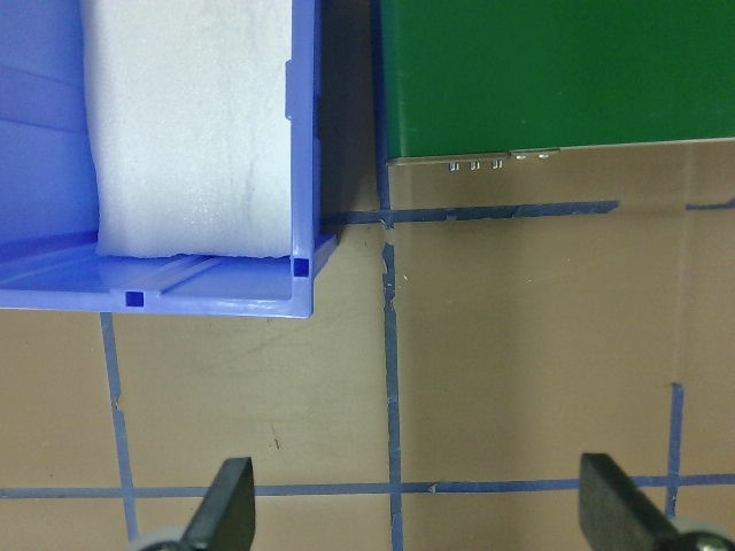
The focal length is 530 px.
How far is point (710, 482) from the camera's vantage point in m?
0.46

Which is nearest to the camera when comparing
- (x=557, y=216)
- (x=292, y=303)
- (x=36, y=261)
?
(x=292, y=303)

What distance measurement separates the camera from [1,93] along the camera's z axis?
0.32m

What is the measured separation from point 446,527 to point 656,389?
0.22m

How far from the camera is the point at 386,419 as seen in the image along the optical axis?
45.9 centimetres

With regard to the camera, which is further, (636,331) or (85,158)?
(636,331)

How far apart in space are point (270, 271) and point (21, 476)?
327 millimetres

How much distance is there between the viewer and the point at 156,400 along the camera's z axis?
46.2 cm

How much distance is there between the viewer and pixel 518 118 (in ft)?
1.12

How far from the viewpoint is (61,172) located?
37.0 cm

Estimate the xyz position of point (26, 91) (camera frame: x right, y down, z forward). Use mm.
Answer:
(-217, -118, 335)

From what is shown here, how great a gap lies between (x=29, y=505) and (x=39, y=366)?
0.450 ft

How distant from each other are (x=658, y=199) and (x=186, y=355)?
40.6 cm

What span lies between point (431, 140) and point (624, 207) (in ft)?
0.59

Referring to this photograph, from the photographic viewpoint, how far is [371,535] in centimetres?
47.9

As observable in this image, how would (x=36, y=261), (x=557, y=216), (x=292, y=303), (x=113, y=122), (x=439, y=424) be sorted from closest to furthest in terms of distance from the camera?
1. (x=292, y=303)
2. (x=36, y=261)
3. (x=113, y=122)
4. (x=557, y=216)
5. (x=439, y=424)

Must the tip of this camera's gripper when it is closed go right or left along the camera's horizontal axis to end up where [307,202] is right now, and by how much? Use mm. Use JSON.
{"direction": "left", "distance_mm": 47}

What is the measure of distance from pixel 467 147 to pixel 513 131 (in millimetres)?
31

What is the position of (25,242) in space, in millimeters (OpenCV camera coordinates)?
(-221, -22, 341)

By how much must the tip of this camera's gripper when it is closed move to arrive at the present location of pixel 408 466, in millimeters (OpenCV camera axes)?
(21, 108, 306)

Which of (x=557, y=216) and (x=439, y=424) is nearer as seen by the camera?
(x=557, y=216)

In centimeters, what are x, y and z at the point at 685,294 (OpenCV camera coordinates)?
(25.5, 1.4, 43.1)

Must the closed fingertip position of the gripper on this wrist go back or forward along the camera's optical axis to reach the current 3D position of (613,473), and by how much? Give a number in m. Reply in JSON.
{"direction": "back", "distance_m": 0.031}

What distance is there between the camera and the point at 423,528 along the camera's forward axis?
477 mm

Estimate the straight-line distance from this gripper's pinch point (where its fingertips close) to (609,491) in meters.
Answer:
0.06

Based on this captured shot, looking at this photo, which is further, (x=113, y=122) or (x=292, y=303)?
(x=113, y=122)

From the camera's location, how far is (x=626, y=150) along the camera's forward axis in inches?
16.25
